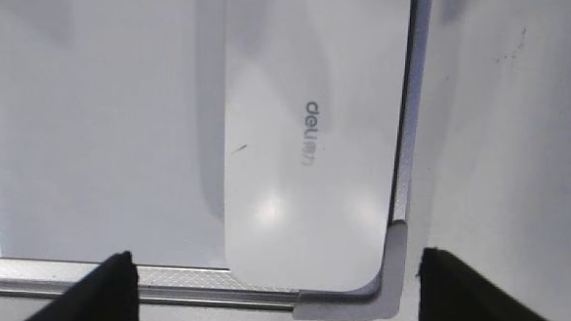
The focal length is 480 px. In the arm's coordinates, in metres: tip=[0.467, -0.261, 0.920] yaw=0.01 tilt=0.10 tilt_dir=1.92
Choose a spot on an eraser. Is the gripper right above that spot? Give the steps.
Eraser: pixel (307, 130)
Going straight down, the gripper lands at: (278, 181)
Error right in the image ≈ 0.012 m
Error up in the image ≈ 0.021 m
Image right, in the arm's axes = (cos(yaw), sin(yaw)) = (cos(0.01), sin(0.01)) = (1.000, 0.010)
Image up, in the arm's axes = (-sin(yaw), cos(yaw)) = (-0.010, 1.000)
Move = error right · image right + error up · image up = 0.012 · (1.000, 0.010) + 0.021 · (-0.010, 1.000) = (0.012, 0.021) m
New position = tip + move = (0.467, -0.261) + (0.012, 0.021) = (0.479, -0.240) m
Length of the move = √(0.012² + 0.021²) = 0.024 m
Lined up (within 0.02 m)? 0.024 ≥ 0.02, so no
